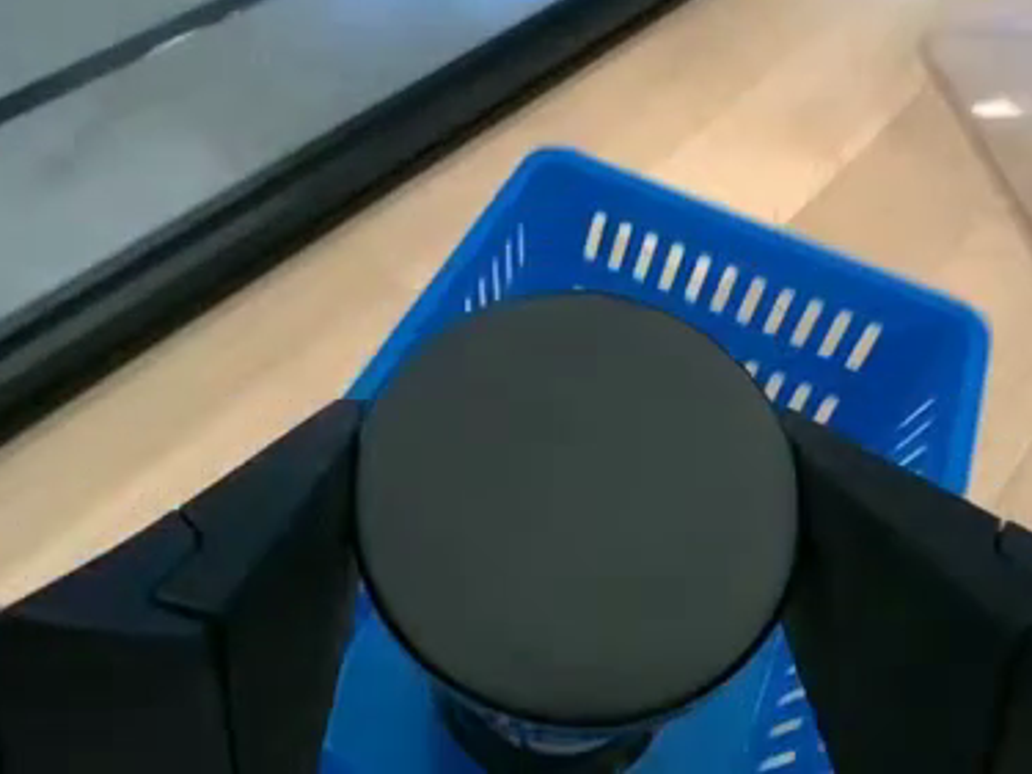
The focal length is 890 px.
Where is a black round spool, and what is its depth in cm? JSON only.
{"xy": [579, 431], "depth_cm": 9.4}
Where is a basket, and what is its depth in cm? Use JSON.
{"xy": [793, 307], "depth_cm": 21.3}
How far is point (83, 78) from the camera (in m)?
1.654
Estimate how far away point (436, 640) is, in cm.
8.4
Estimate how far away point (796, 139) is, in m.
0.325
